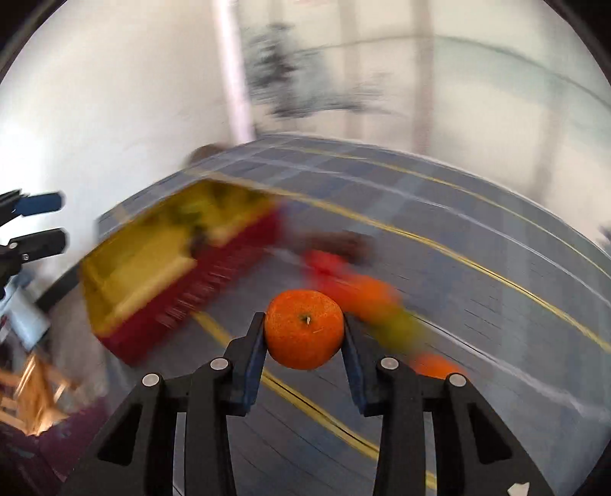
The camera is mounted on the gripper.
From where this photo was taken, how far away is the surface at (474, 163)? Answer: 62.8 centimeters
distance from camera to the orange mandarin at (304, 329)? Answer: 9.3 centimeters
